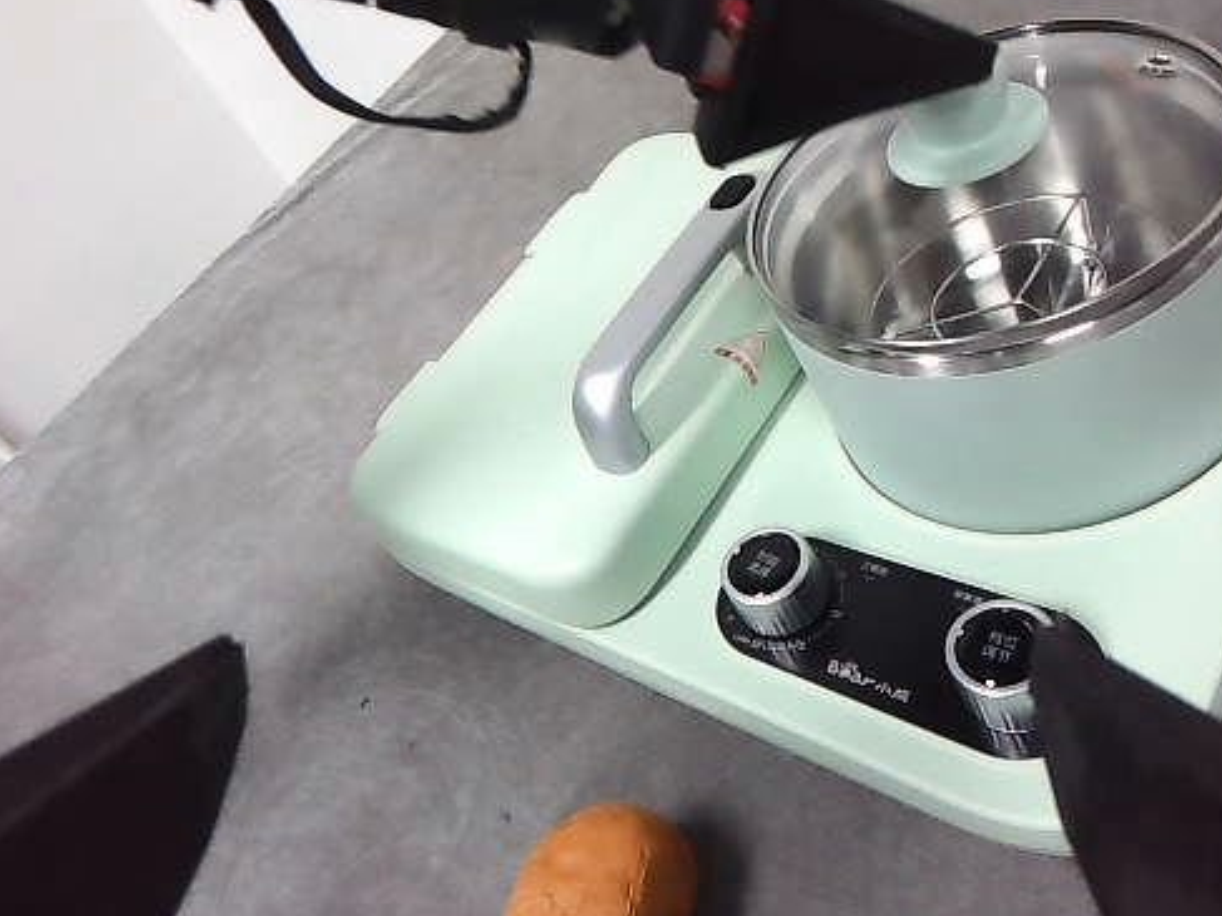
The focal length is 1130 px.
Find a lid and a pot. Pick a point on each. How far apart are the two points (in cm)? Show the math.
Lid: pixel (949, 232), depth: about 37.3 cm
Pot: pixel (1082, 224), depth: about 36.1 cm
Difference across the image: about 3.9 cm
Depth difference = 37.3 - 36.1 = 1.2 cm
Distance = sqrt(difference across the image^2 + depth difference^2) = sqrt(3.9^2 + 1.2^2) = 4.1 cm
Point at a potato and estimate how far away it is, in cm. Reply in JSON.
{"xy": [603, 897], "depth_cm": 36.5}
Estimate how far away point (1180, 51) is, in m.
0.358
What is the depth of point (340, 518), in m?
0.642
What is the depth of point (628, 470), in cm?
42.6
